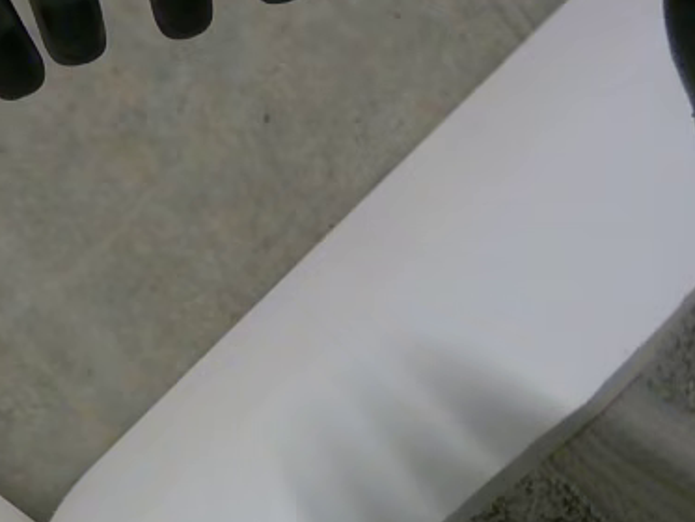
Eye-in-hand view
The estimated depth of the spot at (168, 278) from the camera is 57.2 cm.
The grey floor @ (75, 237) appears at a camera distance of 54.6 cm.
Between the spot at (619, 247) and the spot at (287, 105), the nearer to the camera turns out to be the spot at (619, 247).
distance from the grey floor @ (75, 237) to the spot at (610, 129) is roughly 38.0 cm
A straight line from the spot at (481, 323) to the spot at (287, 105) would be 29.3 cm long.
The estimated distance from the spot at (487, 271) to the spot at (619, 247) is 7.5 cm.
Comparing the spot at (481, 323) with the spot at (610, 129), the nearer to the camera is the spot at (481, 323).
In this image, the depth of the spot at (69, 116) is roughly 52.9 cm.
